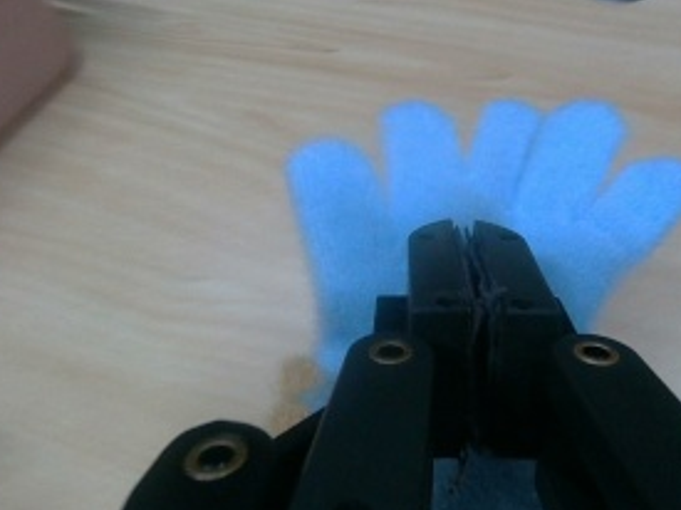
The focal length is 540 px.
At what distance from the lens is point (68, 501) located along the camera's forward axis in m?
0.194

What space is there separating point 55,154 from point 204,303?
13.1 cm

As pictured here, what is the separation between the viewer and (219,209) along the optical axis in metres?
0.253

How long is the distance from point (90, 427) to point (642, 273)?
21.4cm

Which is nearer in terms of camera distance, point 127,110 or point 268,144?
point 268,144

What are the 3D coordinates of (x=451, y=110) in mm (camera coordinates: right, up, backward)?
(56, 73, -263)

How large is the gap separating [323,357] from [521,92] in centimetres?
16.6

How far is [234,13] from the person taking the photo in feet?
1.115

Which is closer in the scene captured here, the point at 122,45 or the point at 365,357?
the point at 365,357

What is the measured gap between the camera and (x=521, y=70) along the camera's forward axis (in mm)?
271

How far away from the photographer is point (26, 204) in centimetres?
27.6

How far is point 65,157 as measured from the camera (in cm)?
29.0

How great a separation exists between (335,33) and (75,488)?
0.255 meters

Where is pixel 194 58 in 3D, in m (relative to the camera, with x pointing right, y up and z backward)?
(-0.083, 0.114, -0.320)

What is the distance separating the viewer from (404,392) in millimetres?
66

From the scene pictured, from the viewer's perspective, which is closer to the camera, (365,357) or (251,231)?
(365,357)

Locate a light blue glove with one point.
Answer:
(528, 164)

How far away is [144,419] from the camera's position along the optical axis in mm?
205
